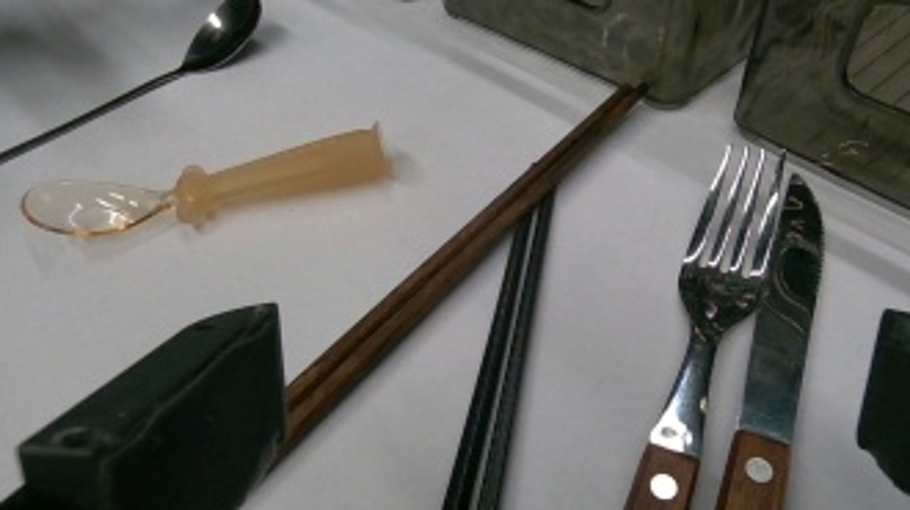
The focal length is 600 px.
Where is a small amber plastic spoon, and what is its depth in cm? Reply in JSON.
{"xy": [81, 208], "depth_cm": 23.5}
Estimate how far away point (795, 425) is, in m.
0.15
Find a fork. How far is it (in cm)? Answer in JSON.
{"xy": [726, 257], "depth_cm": 18.5}
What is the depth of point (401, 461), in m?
0.15
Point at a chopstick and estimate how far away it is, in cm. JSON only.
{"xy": [329, 379], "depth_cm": 16.7}
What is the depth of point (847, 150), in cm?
19.6
